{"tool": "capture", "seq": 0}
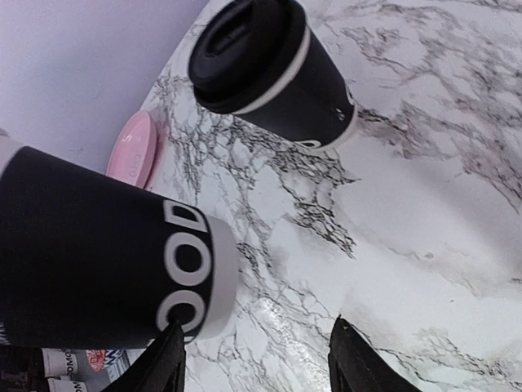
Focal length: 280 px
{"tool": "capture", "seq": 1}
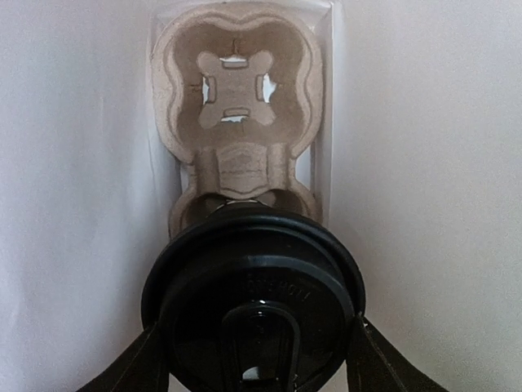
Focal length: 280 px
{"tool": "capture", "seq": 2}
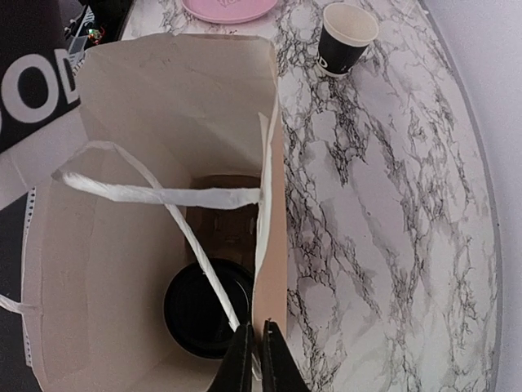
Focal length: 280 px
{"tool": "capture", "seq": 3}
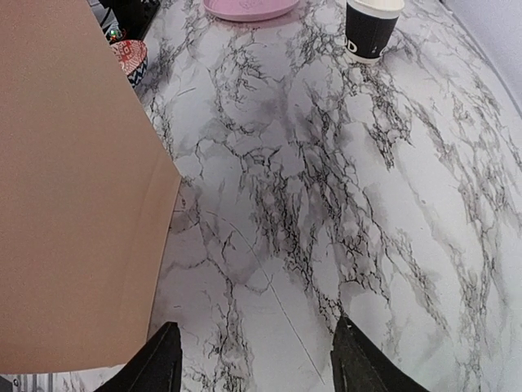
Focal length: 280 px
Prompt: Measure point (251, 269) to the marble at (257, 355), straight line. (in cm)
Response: approximately 8.5 centimeters

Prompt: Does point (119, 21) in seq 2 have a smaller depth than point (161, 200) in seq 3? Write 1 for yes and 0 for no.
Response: 0

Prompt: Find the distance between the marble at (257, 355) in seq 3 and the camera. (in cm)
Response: approximately 23.3 centimeters

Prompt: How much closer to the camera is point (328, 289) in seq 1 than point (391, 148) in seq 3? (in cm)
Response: 23.3 centimeters

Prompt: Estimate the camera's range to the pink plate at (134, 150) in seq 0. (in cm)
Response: approximately 51.6 centimeters

